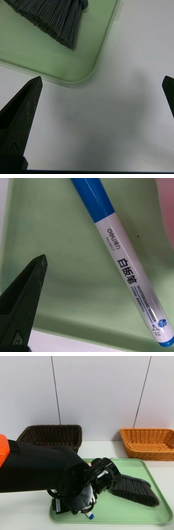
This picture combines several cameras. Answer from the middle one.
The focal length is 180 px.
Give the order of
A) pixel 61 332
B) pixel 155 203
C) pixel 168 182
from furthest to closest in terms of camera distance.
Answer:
1. pixel 61 332
2. pixel 155 203
3. pixel 168 182

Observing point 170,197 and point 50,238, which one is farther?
point 50,238

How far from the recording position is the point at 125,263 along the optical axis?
0.11 m

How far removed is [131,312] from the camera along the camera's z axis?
138 mm

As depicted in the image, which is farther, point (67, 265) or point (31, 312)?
point (67, 265)

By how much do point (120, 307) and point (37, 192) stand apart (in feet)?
0.34

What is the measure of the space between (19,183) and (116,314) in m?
0.12

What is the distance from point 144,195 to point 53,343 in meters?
0.14

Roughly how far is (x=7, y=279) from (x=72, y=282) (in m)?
0.05

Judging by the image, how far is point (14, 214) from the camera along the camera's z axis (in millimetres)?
124

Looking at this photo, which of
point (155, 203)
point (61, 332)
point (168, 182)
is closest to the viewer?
point (168, 182)

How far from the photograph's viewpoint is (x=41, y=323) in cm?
14.0

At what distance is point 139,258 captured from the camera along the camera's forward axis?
0.417 feet

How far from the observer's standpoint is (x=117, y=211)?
0.12 meters

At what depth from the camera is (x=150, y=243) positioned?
4.88 inches

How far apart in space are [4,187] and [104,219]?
0.07 metres

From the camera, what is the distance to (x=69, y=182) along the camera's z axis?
0.12 m

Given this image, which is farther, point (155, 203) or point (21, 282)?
point (155, 203)

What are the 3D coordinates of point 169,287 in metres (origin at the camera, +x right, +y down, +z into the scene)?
(0.064, 0.017, 0.131)

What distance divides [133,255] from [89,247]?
0.106 feet

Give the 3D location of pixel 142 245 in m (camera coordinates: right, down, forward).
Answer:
(0.040, -0.014, 0.125)

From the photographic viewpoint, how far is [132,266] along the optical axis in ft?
0.38

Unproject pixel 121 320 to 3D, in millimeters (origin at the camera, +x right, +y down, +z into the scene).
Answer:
(28, 46, 141)
